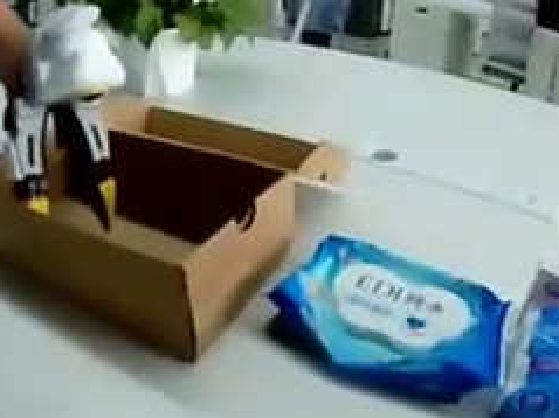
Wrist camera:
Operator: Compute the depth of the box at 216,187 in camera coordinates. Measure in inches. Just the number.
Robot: 17.8
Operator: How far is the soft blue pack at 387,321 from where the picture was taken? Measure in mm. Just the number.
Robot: 355
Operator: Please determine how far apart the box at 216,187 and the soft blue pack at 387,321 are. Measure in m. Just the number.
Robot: 0.203
